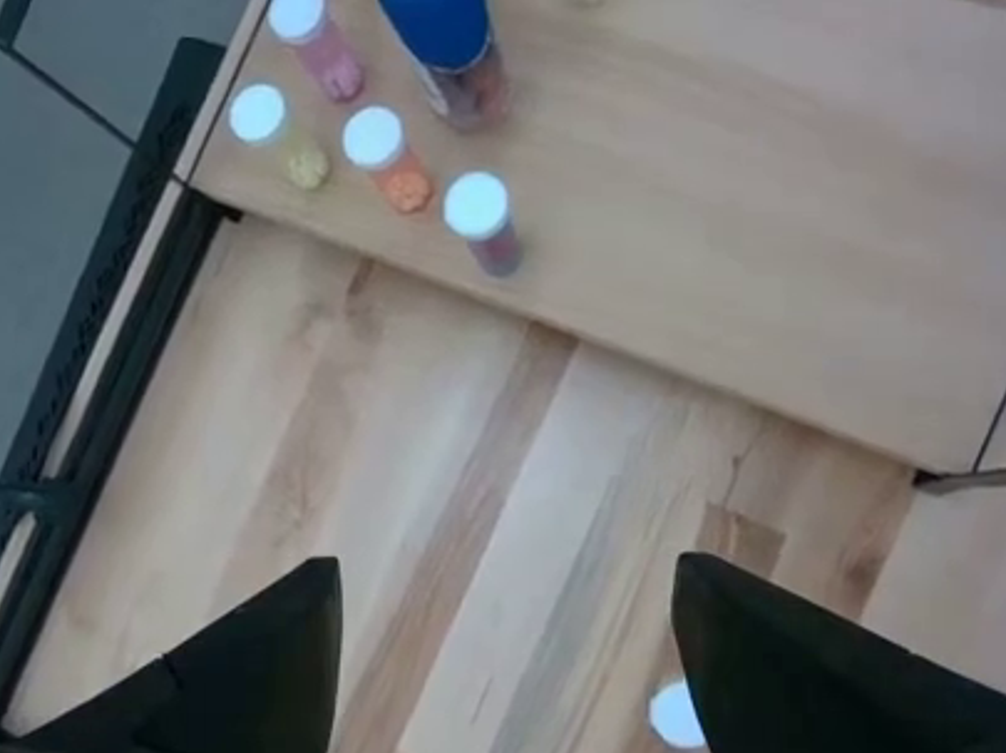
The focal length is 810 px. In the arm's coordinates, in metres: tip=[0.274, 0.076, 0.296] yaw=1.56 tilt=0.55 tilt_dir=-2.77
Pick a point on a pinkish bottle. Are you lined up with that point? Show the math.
Pinkish bottle: at (311, 43)
Spot straight below the gripper: (596, 585)
Offset right in the picture ~ -0.114 m
Offset up in the picture ~ 0.246 m
Picture right, in the arm's axes = (cos(yaw), sin(yaw)) = (cos(1.56), sin(1.56)) = (0.011, 1.000)
Picture up, in the arm's axes = (-sin(yaw), cos(yaw)) = (-1.000, 0.011)
Move = offset right * picture right + offset up * picture up = -0.114 * (0.011, 1.000) + 0.246 * (-1.000, 0.011) = (-0.247, -0.111) m
Target = tip + move = (0.274, 0.076) + (-0.247, -0.111) = (0.027, -0.035) m
Distance to move = sqrt((-0.247)**2 + (-0.111)**2) = 0.271 m
Lined up (within 0.02 m)? 0.271 >= 0.02, so no
